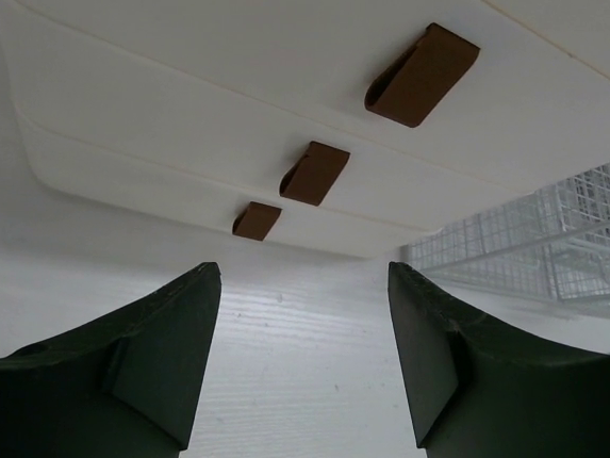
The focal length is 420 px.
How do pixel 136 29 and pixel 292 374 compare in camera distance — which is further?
pixel 292 374

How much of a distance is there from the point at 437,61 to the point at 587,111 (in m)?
0.073

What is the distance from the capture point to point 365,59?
0.136 m

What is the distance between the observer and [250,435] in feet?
0.900

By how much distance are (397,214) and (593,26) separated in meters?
0.151

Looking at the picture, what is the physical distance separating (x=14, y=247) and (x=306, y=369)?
202mm

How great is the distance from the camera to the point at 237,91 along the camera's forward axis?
15.6cm

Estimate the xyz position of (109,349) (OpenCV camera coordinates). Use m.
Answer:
(-0.035, 0.022, 0.075)

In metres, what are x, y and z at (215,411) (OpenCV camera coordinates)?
(-0.057, 0.117, 0.269)

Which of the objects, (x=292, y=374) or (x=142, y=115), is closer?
(x=142, y=115)

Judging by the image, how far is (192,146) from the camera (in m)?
0.195

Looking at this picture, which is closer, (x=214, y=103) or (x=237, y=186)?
(x=214, y=103)

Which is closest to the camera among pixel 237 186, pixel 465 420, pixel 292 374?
pixel 465 420

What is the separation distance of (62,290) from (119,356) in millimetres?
202

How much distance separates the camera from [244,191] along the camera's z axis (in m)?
0.235

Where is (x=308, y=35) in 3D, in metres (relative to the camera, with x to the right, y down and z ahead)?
(0.001, -0.060, 0.129)

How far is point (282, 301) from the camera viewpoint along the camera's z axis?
31.1cm

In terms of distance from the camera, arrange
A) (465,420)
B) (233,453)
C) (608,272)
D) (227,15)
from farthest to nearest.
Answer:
(608,272) → (233,453) → (227,15) → (465,420)

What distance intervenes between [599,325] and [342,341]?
368mm

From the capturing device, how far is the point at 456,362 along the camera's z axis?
0.248ft

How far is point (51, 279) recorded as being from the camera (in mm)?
247

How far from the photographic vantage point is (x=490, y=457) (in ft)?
0.221

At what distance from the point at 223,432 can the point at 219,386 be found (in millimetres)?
29
